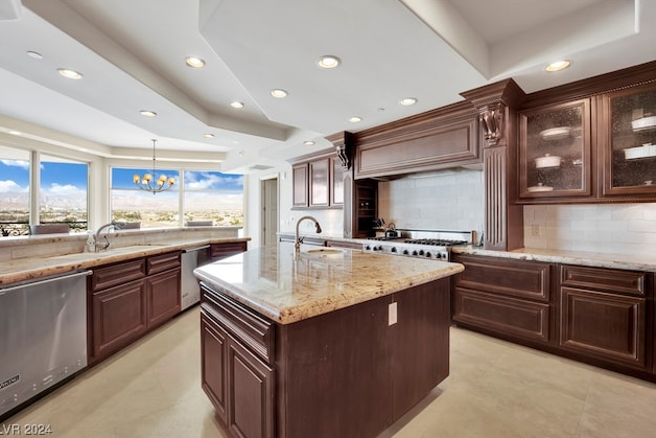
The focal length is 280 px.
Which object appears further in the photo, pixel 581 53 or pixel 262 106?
pixel 262 106

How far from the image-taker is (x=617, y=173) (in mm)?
2297

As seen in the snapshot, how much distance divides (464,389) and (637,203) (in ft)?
6.88

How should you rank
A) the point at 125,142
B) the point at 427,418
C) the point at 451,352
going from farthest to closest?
1. the point at 125,142
2. the point at 451,352
3. the point at 427,418

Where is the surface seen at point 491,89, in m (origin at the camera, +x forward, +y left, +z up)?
(2.56, -1.48, 1.17)

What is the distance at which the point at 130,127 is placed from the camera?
5.37 m

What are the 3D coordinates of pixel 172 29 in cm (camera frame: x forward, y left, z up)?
(221, 122, 148)

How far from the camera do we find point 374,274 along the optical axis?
153cm

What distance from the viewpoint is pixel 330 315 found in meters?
1.21

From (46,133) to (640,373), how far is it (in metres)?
8.91

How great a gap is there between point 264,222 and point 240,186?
62.8 inches

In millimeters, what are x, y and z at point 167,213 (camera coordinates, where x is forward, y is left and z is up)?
(7989, 4562, 146)

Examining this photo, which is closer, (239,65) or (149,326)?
(239,65)

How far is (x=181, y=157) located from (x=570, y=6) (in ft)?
25.7

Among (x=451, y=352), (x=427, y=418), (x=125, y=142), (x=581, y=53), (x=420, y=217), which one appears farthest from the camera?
(x=125, y=142)

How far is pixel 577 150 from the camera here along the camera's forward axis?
2476mm

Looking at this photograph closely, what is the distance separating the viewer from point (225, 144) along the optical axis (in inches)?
215

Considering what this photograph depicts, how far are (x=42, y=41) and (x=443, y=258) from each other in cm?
373

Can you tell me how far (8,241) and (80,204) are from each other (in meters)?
6.14

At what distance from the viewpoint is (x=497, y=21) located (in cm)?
213

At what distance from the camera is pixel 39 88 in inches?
145

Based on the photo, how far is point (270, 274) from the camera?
1547mm
